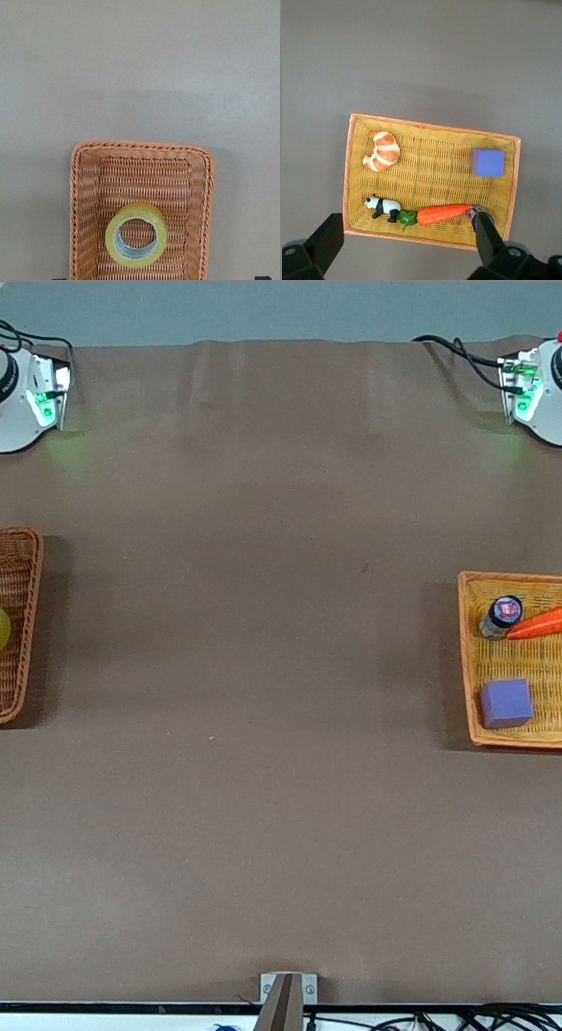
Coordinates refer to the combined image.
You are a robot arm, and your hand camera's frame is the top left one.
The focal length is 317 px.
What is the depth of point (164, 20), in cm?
56.1
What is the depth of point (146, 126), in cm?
58.7
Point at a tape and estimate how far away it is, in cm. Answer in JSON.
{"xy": [113, 240], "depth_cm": 56.2}
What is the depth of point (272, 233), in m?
0.620
